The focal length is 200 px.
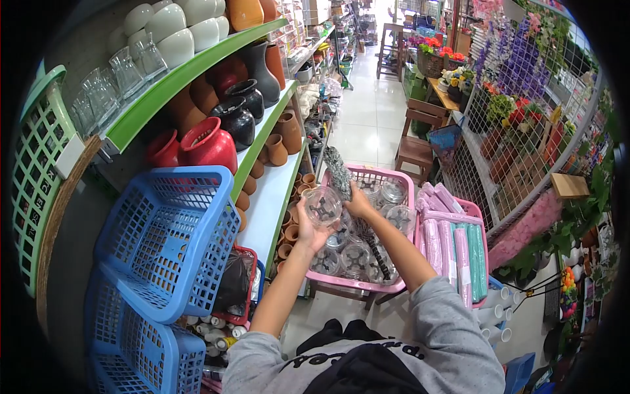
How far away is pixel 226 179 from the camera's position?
13.25 inches

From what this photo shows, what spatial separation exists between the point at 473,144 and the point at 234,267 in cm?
143.8

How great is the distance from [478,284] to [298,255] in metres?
0.623

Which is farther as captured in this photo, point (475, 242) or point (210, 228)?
point (475, 242)

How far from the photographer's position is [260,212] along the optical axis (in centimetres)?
94.6

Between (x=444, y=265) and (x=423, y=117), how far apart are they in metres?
1.281

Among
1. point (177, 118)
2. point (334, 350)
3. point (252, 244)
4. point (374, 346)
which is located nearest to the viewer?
point (374, 346)

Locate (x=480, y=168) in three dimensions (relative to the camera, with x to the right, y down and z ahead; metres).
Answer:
(0.977, -0.161, 0.929)

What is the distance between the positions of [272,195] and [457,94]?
5.471ft

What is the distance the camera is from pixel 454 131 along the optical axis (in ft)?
3.783

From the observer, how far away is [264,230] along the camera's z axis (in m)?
0.887

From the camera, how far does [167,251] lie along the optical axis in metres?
0.390

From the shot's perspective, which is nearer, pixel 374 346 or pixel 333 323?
pixel 374 346

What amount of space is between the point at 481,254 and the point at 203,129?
39.63 inches

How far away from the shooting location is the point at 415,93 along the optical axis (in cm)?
214.7

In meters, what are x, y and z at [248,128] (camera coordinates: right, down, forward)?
(-0.219, -0.208, 0.571)

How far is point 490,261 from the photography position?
0.678 meters

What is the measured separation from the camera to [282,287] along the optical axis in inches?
14.43

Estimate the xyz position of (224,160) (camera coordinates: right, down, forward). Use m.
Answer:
(-0.240, -0.088, 0.465)

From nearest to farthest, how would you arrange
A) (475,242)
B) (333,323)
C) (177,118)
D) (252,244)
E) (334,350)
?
(334,350) < (177,118) < (475,242) < (252,244) < (333,323)

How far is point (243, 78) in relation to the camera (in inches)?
25.07

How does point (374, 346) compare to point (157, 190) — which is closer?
point (374, 346)

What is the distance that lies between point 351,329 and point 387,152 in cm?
168.2
